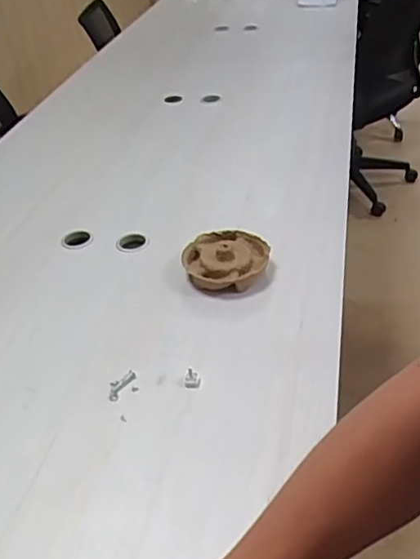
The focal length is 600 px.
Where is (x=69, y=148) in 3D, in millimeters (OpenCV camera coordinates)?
(-436, -405, 1857)

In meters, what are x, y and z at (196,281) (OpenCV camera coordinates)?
(-0.024, 0.004, 1.078)

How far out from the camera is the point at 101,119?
1837 millimetres

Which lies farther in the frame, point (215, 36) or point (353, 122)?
point (353, 122)

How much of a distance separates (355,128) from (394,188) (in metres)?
0.338

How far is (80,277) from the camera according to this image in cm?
115.1

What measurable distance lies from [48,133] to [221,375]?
3.861ft

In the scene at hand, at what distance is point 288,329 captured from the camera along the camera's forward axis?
994mm

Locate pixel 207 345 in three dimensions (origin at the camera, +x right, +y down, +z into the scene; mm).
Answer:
(-4, 107, 979)

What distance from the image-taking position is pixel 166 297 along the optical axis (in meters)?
1.079

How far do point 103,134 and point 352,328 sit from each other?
1.085m

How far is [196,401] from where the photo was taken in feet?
2.955

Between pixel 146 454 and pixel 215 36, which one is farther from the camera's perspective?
pixel 215 36

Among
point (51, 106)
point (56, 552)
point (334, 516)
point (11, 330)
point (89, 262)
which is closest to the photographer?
point (334, 516)

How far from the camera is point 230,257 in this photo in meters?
1.112

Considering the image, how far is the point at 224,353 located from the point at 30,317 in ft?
1.204

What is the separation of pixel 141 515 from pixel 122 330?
0.337m

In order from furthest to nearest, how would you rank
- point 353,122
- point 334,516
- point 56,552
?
1. point 353,122
2. point 56,552
3. point 334,516

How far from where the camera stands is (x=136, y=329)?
3.347 ft

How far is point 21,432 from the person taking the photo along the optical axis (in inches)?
34.63

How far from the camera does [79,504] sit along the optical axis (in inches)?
30.57

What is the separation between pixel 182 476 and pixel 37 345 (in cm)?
36.0

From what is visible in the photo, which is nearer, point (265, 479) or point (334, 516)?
point (334, 516)
